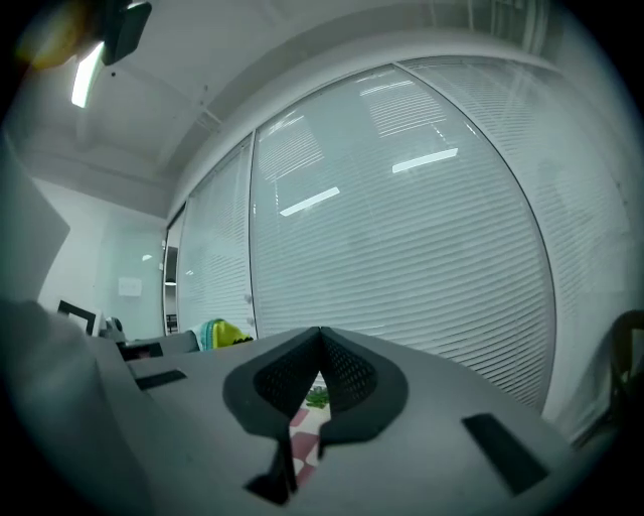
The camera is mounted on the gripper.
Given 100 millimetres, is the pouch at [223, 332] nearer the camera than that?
No.
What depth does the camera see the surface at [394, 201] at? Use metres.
0.431 metres.
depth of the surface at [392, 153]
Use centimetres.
45.1 centimetres.
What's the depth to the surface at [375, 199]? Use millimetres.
459 millimetres.
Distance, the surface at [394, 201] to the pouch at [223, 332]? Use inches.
20.5 inches.
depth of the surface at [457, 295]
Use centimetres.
32.1 centimetres.
